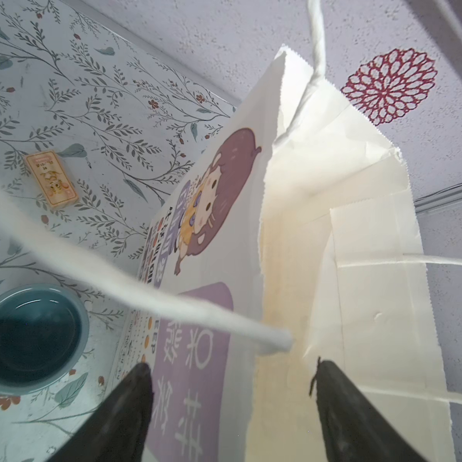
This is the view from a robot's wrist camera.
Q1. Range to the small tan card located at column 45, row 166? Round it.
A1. 29 cm

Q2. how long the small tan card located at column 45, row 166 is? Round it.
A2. 6 cm

